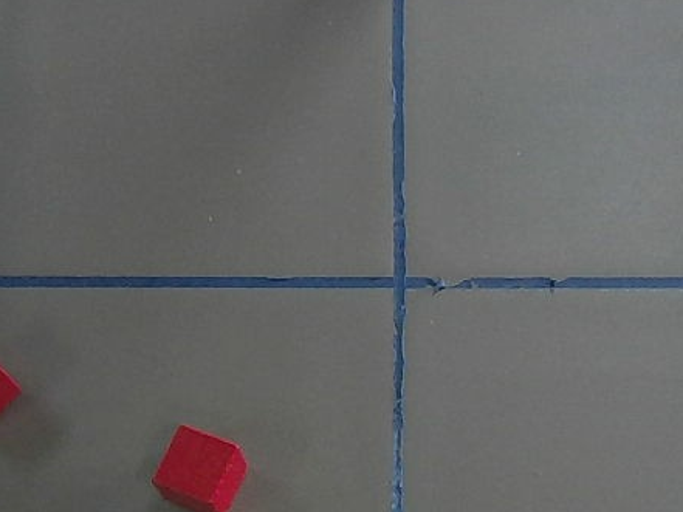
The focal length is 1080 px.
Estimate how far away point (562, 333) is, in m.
0.89
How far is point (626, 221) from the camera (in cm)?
92.5
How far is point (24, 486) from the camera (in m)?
0.83
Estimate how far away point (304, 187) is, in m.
0.93
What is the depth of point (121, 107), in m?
0.96
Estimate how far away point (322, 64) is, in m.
0.98
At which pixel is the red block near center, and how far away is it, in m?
(200, 471), 0.788 m
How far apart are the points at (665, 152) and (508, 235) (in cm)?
16.1
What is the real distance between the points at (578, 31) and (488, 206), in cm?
20.3
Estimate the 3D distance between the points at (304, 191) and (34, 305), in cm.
24.4
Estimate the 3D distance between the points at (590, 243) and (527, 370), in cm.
12.9
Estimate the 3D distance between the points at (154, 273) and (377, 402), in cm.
22.0
